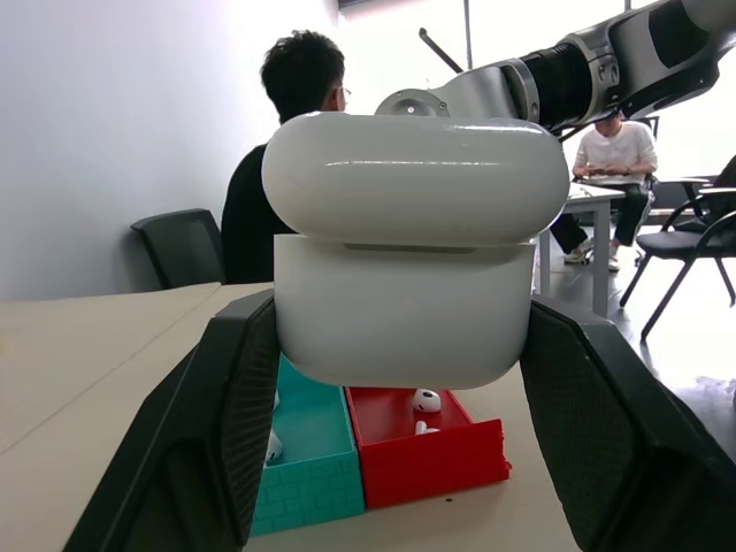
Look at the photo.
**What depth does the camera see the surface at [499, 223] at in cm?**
approx. 7.6 centimetres

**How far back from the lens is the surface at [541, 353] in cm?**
approx. 8.6 centimetres

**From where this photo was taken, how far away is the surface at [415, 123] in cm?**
approx. 7.7 centimetres

